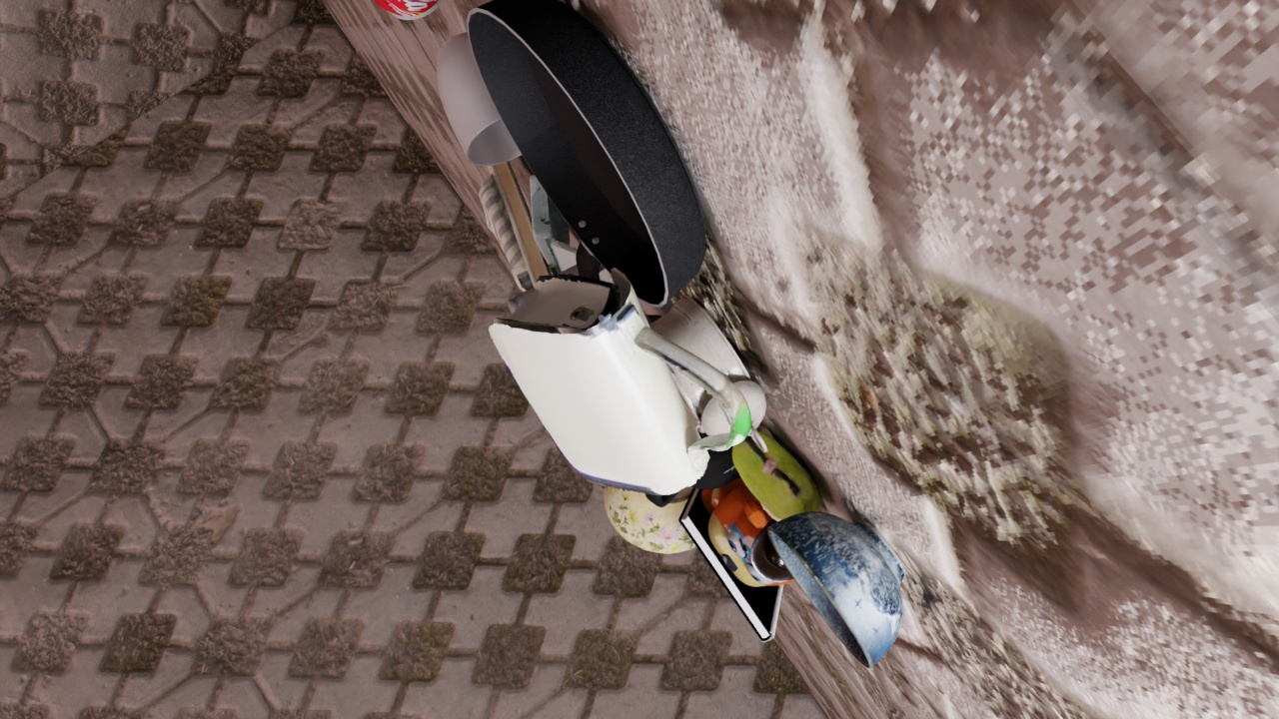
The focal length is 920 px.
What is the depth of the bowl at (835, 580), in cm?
63.4
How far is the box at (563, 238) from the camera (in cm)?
96.9
